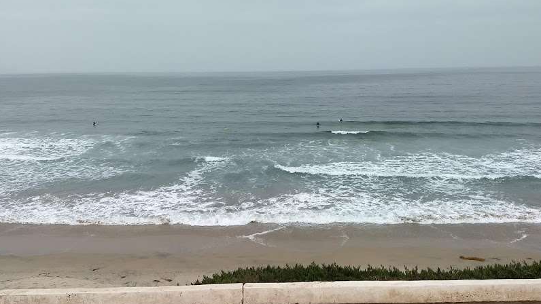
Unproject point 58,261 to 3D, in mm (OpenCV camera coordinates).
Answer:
(-6165, 3182, 11502)

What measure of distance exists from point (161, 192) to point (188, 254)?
619cm

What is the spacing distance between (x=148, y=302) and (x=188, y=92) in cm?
7119

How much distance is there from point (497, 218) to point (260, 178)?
1024 centimetres

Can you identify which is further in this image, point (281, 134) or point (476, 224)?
point (281, 134)

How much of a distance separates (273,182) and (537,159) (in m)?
15.3

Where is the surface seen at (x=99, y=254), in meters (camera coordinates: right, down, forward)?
(-5.14, 3.09, 11.89)

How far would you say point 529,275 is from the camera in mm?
6579

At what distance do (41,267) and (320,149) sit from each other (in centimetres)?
1751

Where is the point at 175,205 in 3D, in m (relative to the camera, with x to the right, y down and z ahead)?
(-3.86, 2.15, 15.85)

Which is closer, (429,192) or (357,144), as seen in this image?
(429,192)

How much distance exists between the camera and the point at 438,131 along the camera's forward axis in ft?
98.4

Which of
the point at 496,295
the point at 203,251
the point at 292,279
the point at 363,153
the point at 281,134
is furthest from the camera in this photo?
the point at 281,134

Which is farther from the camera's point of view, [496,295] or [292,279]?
[292,279]

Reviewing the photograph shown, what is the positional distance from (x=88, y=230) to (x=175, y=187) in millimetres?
4863

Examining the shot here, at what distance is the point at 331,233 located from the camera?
43.1ft

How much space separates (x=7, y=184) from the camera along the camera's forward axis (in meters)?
18.6

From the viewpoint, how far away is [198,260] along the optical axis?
11389 millimetres

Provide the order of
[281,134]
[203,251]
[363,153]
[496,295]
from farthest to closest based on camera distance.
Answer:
[281,134], [363,153], [203,251], [496,295]

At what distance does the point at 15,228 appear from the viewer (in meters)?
13.9

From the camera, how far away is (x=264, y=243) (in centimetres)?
1251

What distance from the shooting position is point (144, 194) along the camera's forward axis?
56.2 feet

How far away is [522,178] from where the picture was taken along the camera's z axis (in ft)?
59.5
